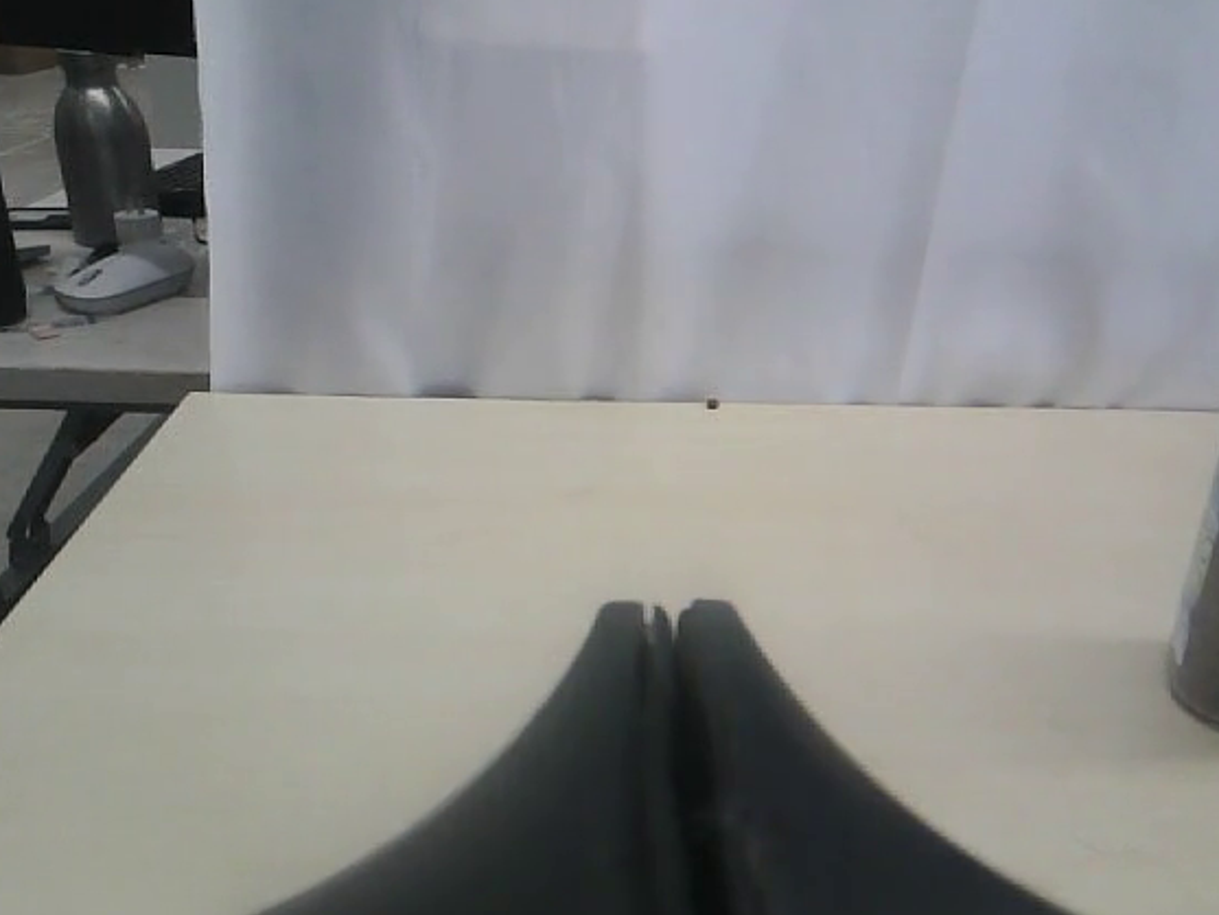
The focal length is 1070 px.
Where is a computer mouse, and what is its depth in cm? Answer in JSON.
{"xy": [152, 270], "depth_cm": 84.4}
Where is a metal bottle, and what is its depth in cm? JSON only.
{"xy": [99, 123], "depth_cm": 90.0}
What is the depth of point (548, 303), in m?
0.66
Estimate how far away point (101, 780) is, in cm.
38.2
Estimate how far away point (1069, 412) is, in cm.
70.5
